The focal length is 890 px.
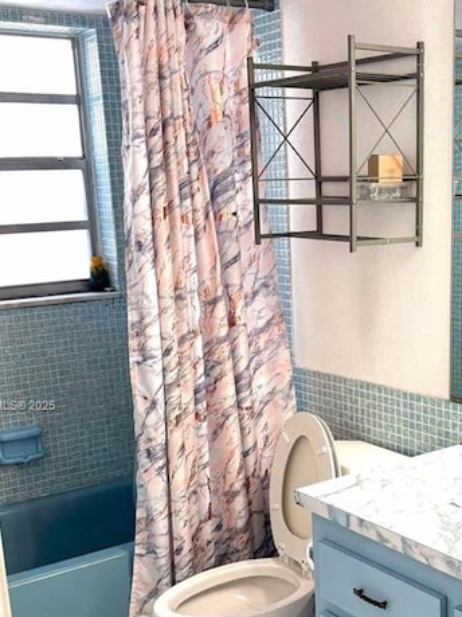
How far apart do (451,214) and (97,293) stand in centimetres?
182

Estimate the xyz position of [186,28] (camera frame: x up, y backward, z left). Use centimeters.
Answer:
(86, -289, 13)

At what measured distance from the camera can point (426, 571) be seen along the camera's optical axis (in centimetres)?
187

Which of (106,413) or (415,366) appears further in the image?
(106,413)

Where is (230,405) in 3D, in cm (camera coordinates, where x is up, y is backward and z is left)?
(-32, -299, 0)

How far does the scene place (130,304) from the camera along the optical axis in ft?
9.30

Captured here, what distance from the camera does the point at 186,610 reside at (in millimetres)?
2672

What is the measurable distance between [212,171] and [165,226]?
27 cm

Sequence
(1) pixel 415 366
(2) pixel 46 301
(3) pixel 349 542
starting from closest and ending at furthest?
1. (3) pixel 349 542
2. (1) pixel 415 366
3. (2) pixel 46 301

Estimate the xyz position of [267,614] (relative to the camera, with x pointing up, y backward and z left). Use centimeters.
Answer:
(-88, -250, -10)

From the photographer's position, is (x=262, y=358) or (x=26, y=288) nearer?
(x=262, y=358)

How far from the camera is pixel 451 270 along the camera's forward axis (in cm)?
250

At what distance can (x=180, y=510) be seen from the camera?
2880 millimetres

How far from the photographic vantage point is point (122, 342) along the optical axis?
3.88m

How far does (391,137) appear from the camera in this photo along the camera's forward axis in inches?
105

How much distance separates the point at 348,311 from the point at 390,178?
55 centimetres

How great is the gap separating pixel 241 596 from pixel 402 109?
156 cm

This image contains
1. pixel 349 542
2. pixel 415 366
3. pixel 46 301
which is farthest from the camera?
pixel 46 301

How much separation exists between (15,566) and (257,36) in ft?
7.19

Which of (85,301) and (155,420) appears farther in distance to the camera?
(85,301)

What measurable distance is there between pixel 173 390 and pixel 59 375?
3.31 ft

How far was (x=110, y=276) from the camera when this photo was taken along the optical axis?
3.93 meters

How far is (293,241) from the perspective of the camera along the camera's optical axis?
3.18 meters
